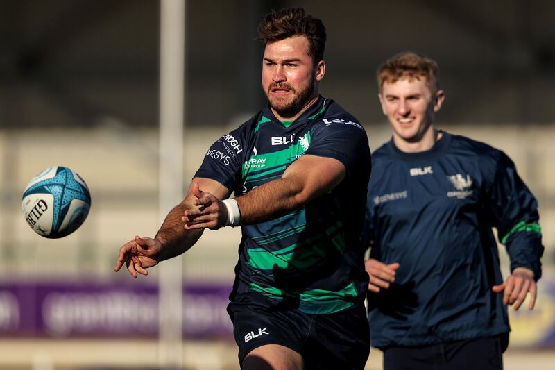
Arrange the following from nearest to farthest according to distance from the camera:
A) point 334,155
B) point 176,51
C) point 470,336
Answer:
point 334,155 → point 470,336 → point 176,51

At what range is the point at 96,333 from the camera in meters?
30.3

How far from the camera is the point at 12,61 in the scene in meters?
42.2

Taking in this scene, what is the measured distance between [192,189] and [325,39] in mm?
1237

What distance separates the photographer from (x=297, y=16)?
31.2 feet

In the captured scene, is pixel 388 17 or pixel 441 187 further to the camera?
pixel 388 17

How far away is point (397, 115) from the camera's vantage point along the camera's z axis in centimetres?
1172

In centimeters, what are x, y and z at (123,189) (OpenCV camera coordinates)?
(-336, 11, 4247)

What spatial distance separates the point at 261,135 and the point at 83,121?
109 feet

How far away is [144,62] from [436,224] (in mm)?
31249

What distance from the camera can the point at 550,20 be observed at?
133 feet

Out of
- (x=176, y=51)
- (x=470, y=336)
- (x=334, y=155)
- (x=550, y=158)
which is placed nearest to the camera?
(x=334, y=155)

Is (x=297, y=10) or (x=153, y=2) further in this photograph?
(x=153, y=2)

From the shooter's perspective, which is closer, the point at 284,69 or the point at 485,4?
the point at 284,69

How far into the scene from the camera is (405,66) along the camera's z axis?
11.9 meters

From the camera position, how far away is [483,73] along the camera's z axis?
133ft

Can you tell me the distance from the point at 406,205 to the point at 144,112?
31.3 metres

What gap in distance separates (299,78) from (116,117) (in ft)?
109

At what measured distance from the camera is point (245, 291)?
31.8 feet

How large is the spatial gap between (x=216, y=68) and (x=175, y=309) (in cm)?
1381

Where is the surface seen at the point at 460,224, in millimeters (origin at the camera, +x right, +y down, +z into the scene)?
(1063, 229, 11258)

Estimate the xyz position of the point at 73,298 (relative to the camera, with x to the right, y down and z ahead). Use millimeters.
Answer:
(-3168, 1759, 30250)

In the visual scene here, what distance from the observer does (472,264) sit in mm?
11234
